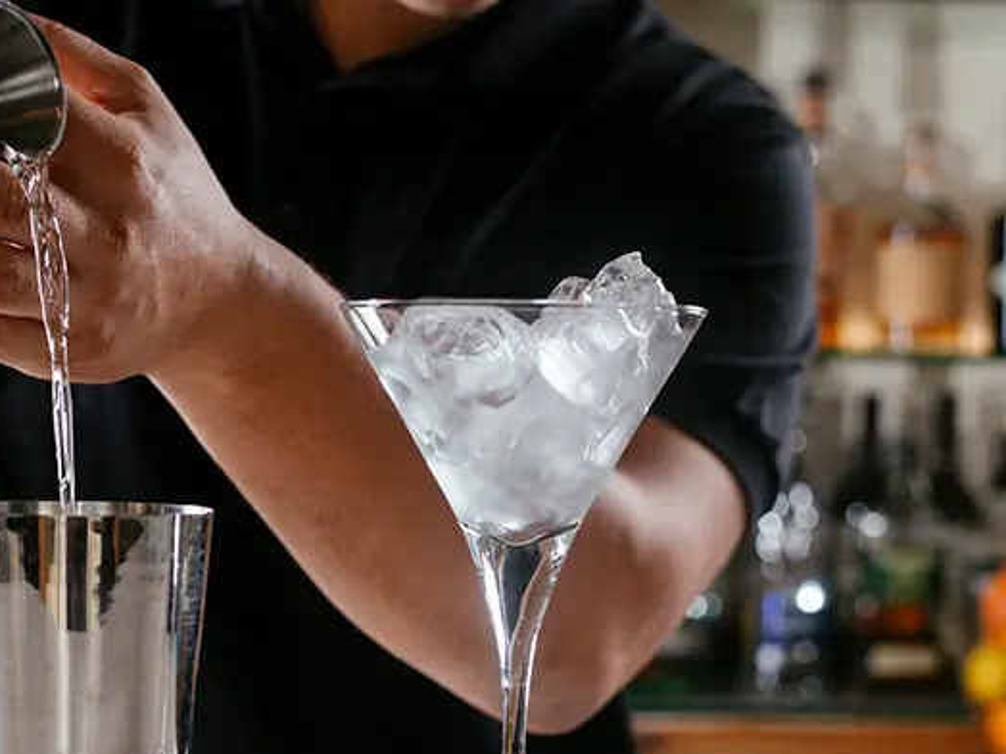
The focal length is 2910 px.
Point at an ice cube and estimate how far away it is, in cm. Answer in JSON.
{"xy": [471, 350], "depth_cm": 88.7}
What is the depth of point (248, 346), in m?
1.11
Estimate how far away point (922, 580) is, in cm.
248.9
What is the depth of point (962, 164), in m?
2.62
